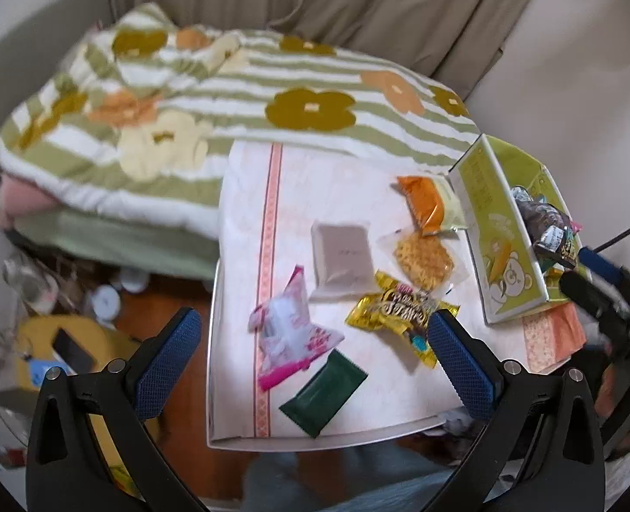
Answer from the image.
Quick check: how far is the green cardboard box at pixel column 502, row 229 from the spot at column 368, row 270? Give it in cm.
About 22.9 cm.

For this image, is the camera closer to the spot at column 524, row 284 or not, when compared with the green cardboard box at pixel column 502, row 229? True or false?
True.

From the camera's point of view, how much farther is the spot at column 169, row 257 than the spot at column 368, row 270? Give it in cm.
About 31.9 cm.

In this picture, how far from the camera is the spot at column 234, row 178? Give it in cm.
About 35.6 cm.

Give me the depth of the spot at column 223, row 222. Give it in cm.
About 32.4 cm.

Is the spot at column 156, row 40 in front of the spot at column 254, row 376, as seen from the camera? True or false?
False.

